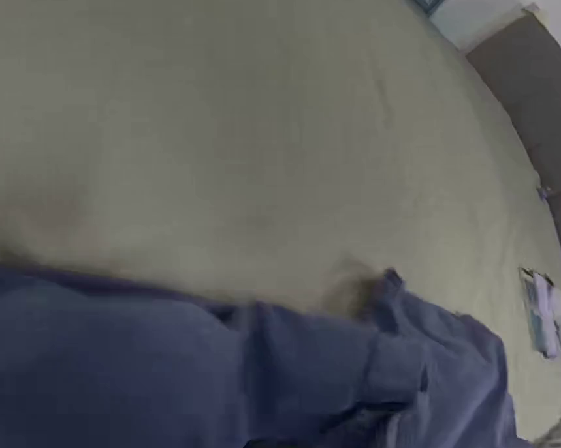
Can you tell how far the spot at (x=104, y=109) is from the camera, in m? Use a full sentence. The spot at (x=104, y=109) has a depth from the camera of 0.174 meters.
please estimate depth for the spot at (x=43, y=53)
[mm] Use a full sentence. The camera is separated from the spot at (x=43, y=53) by 164 millimeters.
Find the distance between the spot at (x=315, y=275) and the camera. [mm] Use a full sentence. The depth of the spot at (x=315, y=275) is 216 millimeters.
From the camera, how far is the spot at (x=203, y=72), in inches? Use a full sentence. From where the picture was taken, the spot at (x=203, y=72) is about 9.1 inches away.
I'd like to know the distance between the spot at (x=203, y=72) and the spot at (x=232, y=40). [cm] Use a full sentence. The spot at (x=232, y=40) lies at a distance from the spot at (x=203, y=72) of about 5.9 centimeters.
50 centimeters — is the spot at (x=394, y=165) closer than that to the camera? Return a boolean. True
